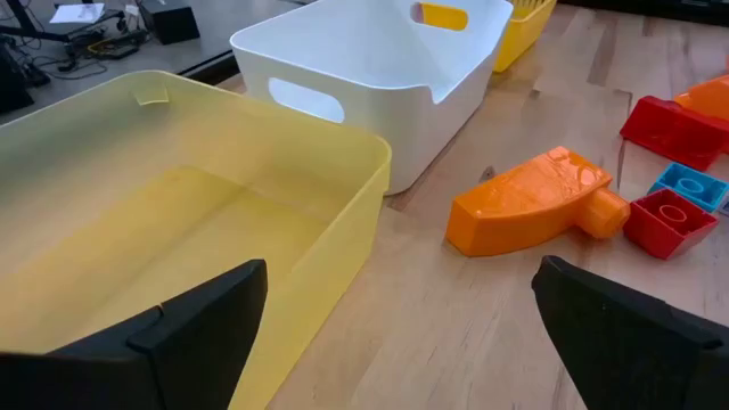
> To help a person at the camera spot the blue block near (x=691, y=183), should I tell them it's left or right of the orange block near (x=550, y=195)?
Right.
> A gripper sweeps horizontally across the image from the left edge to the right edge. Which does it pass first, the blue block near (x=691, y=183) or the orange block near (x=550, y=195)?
The orange block.
